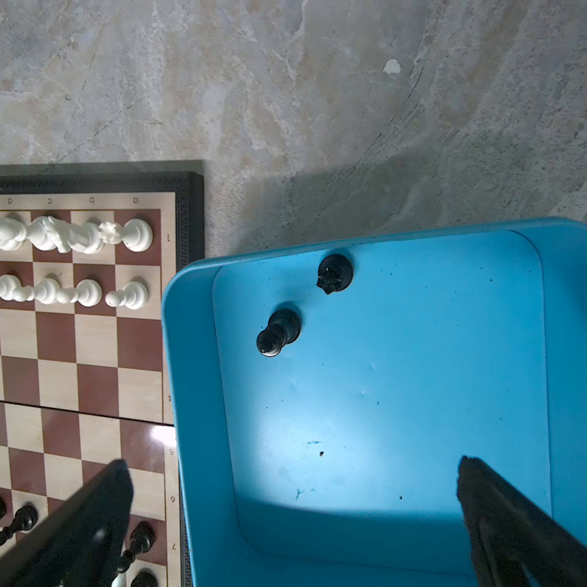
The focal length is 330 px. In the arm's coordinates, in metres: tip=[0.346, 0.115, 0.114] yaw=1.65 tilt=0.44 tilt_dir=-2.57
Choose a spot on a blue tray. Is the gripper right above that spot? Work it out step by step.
Blue tray: at (395, 380)
Where the gripper would land: (326, 364)
Offset right in the picture ≈ 0.039 m
Offset up in the picture ≈ -0.006 m
Picture right, in the arm's axes = (cos(yaw), sin(yaw)) = (cos(1.65), sin(1.65)) = (-0.079, 0.997)
Picture up, in the arm's axes = (-sin(yaw), cos(yaw)) = (-0.997, -0.079)
Move = offset right × picture right + offset up × picture up = 0.039 × (-0.079, 0.997) + (-0.006) × (-0.997, -0.079) = (0.003, 0.039) m
Goal = tip + move = (0.346, 0.115) + (0.003, 0.039) = (0.349, 0.154) m
Length of the move = √(0.003² + 0.039²) = 0.039 m
Lined up (within 0.02 m)? 0.039 ≥ 0.02, so no
